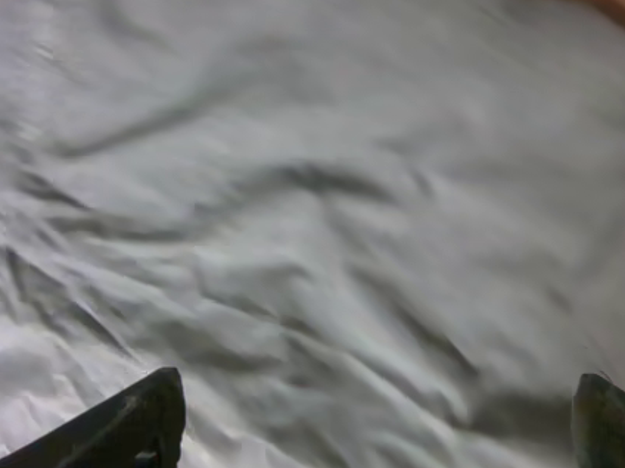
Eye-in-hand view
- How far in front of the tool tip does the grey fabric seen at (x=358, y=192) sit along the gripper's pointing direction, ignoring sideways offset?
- 18.4 centimeters
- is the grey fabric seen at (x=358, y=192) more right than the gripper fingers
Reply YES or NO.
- NO
